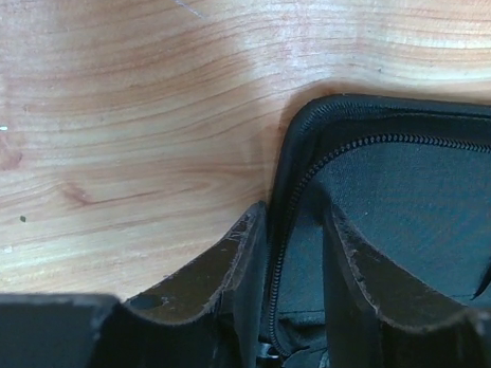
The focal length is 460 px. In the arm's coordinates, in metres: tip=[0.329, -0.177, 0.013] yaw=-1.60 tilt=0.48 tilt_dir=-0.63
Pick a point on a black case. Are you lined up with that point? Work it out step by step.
Black case: pixel (453, 179)
Where the gripper would land: (293, 213)
Gap right in the picture ≈ 0.057 m
Gap up in the picture ≈ 0.005 m
Picture right, in the arm's axes = (cos(yaw), sin(yaw)) = (cos(-1.60), sin(-1.60)) = (-0.029, -1.000)
Picture up, in the arm's axes = (-sin(yaw), cos(yaw)) = (1.000, -0.029)
Move = gap right · picture right + gap up · picture up = 0.057 · (-0.029, -1.000) + 0.005 · (1.000, -0.029) = (0.003, -0.057) m
New position = tip + move = (0.329, -0.177) + (0.003, -0.057) = (0.332, -0.234) m
Length of the move = √(0.003² + (-0.057)²) = 0.057 m
Lined up (within 0.02 m)? 0.057 ≥ 0.02, so no
